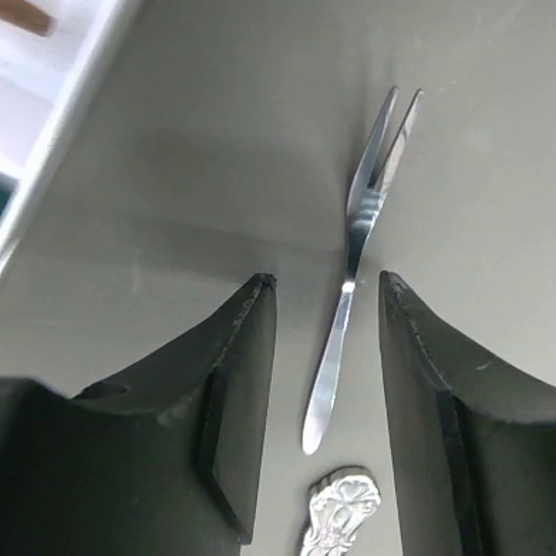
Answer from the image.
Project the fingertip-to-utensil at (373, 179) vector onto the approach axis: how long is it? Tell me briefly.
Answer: 1.8 cm along the approach axis.
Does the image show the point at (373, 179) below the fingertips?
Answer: No.
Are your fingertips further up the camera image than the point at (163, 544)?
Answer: Yes.
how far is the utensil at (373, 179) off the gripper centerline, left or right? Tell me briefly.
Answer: For the utensil at (373, 179): 1.2 cm right.
